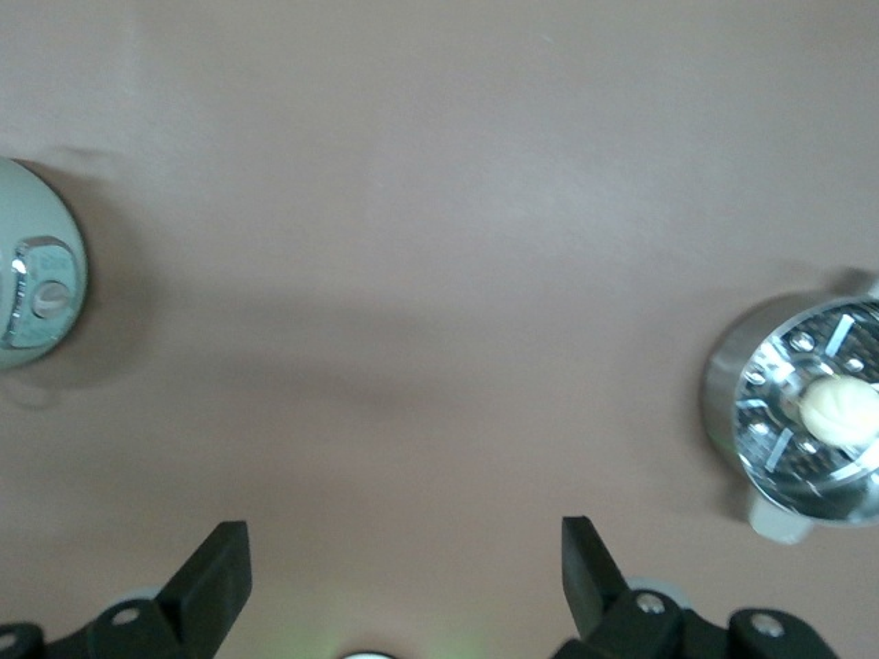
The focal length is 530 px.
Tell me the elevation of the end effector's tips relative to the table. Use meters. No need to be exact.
0.45
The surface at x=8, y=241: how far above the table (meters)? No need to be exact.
0.12
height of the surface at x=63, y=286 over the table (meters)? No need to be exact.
0.07
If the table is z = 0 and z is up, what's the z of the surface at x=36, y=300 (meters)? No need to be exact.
0.10
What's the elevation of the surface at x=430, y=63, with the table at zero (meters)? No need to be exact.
0.00
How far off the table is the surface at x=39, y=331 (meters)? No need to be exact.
0.09
